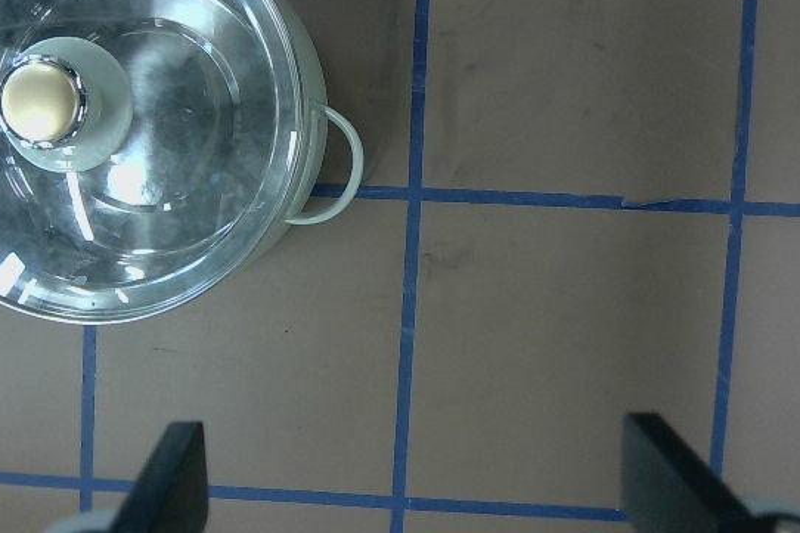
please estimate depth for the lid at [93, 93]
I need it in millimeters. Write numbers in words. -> three hundred thirty-five millimetres
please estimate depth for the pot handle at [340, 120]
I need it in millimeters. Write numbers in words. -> three hundred ninety-four millimetres
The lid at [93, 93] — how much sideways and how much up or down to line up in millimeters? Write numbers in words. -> one hundred forty-two millimetres to the left; eighty-four millimetres up
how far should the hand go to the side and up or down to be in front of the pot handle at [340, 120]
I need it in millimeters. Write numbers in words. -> twenty-three millimetres to the left; seventy millimetres up
